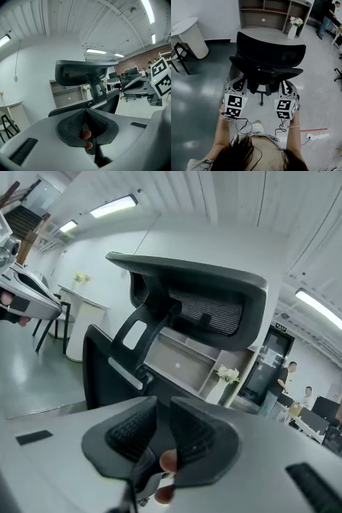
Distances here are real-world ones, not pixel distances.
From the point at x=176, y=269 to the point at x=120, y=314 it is 1.54 meters.
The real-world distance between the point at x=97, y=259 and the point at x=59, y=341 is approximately 1.72 meters.
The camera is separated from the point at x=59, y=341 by 1.32 meters.
